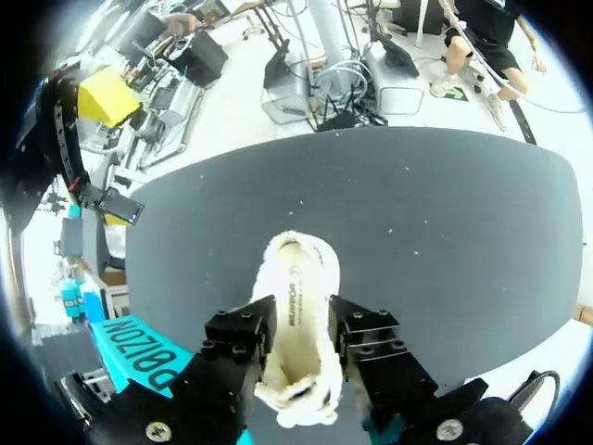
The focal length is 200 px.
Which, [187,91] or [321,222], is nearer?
[321,222]

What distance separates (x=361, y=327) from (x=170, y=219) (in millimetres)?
374

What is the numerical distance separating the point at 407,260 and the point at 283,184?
0.18 meters

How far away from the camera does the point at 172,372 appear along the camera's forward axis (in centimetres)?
20.6

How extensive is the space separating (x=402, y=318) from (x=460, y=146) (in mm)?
231

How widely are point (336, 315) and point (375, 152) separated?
195 millimetres

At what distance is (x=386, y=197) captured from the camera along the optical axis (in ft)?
0.68

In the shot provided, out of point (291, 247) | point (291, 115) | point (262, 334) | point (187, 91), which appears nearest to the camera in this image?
point (262, 334)

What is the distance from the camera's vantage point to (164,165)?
4.816ft

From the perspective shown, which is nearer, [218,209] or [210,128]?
[218,209]

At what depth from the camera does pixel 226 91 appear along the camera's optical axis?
52.50 inches

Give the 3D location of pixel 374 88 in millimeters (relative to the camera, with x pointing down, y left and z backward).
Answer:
(-674, -331, -709)

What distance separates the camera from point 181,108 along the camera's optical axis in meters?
1.25

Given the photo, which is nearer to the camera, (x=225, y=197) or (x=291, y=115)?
(x=225, y=197)

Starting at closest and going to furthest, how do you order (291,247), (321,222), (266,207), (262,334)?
(262,334)
(291,247)
(321,222)
(266,207)

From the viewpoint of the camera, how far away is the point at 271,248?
192mm

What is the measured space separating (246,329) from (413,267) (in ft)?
0.61

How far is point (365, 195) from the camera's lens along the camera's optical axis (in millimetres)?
214

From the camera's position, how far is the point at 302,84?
755 mm

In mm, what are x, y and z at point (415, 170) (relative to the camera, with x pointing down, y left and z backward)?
(-71, -130, -198)

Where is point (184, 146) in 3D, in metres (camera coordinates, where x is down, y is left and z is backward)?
(-0.727, 1.051, -1.363)

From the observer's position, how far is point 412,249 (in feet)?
0.64

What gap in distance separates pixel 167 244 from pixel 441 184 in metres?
0.46
